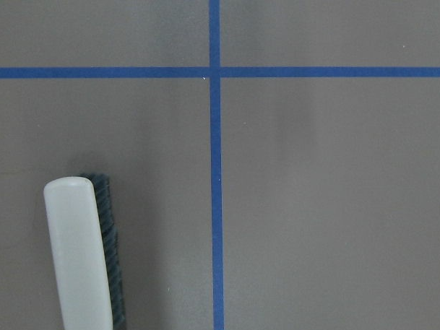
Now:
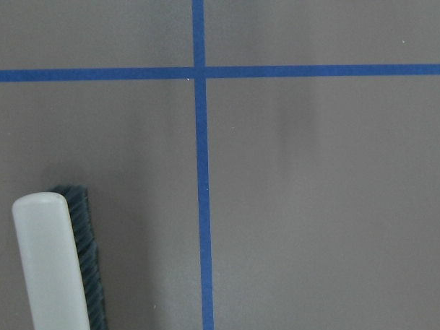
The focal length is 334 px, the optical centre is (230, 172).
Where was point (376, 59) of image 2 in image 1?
[378, 62]
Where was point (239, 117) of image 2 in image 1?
[250, 113]
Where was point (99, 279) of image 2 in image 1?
[117, 261]
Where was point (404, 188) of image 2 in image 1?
[405, 182]
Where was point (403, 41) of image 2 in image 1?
[403, 45]
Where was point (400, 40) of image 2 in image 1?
[400, 45]
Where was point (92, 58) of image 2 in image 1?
[117, 58]
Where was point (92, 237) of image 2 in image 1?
[112, 223]
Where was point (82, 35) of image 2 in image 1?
[107, 36]
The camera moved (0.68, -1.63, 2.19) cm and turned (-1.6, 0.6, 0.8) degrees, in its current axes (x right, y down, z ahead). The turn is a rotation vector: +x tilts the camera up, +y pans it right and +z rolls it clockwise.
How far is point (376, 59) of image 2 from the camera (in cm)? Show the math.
In image 1: (378, 62)
Lens distortion: small
Without the rotation = (378, 62) rotated by (1.6, -0.6, -0.8) degrees = (374, 50)
Parallax in y = 50 − 59 = -9 px, too small to triangulate
Estimated depth ≈ 30.1 cm
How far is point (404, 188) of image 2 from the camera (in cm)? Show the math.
In image 1: (405, 182)
Lens distortion: small
Without the rotation = (405, 182) rotated by (1.6, -0.6, -0.8) degrees = (401, 170)
Parallax in y = 170 − 188 = -18 px
Pixels from centre = 170 − 172 = -2 px
Depth = (focal length × move down − pixels from centre × move ahead) / parallax = (334 × (-1.63) − (-2) × 2.19) / (-18) = (-544.42 − (-4.38)) / (-18) = -540.04 / (-18) = 30.0 cm
